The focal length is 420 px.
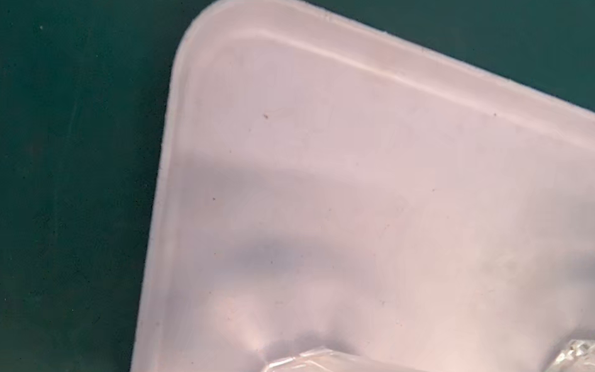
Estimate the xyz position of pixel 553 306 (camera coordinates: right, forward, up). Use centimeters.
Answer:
(12.6, 21.2, -5.7)

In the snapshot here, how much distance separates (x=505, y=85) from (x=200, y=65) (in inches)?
5.39

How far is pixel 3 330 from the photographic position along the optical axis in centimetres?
12.7

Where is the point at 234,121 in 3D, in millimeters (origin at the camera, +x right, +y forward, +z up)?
(-24, 159, 20)

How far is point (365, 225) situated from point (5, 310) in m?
0.14

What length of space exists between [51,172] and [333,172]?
0.333 feet

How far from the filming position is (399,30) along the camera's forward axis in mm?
193

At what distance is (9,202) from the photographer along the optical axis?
133 mm

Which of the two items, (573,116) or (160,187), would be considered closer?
(160,187)

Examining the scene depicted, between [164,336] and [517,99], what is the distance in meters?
0.18

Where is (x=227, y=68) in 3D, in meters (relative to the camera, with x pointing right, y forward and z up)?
(-0.026, 0.160, 0.037)

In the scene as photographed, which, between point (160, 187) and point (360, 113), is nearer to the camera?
point (160, 187)

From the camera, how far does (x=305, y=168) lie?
16.9 cm

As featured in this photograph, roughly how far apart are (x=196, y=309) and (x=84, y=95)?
77mm

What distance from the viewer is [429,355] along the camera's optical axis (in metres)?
0.18

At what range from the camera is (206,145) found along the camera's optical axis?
0.505 feet

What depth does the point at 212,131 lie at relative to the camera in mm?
155

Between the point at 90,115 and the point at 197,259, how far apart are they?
2.26 inches

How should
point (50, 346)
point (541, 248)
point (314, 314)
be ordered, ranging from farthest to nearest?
1. point (541, 248)
2. point (314, 314)
3. point (50, 346)

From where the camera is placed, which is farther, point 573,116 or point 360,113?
point 573,116

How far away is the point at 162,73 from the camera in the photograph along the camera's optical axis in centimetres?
15.5

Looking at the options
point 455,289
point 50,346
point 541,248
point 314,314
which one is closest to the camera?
point 50,346

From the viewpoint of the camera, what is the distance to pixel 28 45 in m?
0.14
